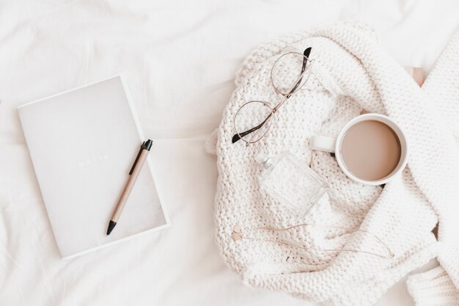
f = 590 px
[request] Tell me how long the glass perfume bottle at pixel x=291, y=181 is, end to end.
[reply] about 9.3 centimetres
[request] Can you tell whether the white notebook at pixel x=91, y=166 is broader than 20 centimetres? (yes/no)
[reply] no
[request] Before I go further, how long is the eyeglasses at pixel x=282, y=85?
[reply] about 15.3 centimetres
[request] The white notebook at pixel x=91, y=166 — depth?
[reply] about 80.1 centimetres
